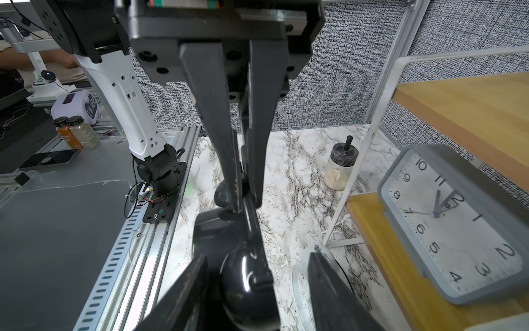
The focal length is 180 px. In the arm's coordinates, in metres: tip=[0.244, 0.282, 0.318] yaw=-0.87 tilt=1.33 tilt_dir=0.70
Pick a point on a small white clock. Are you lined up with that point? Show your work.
Small white clock: at (460, 224)
Where the gripper would land if lowered straight down: (259, 266)
Offset right in the image ≈ 0.208 m
Offset up in the image ≈ 0.068 m
Image right, in the arm's axes = (cos(yaw), sin(yaw)) = (cos(-0.87), sin(-0.87)) = (0.645, -0.764)
Image up, in the arm's axes = (-sin(yaw), cos(yaw)) = (0.764, 0.645)
Move = offset right · image right + offset up · image up = 0.208 · (0.645, -0.764) + 0.068 · (0.764, 0.645) = (0.186, -0.115) m
New position = tip + move = (0.244, 0.282) + (0.186, -0.115) = (0.430, 0.167) m
Length of the move = √(0.186² + (-0.115)²) = 0.219 m
Lined up (within 0.02 m)? 0.219 ≥ 0.02, so no
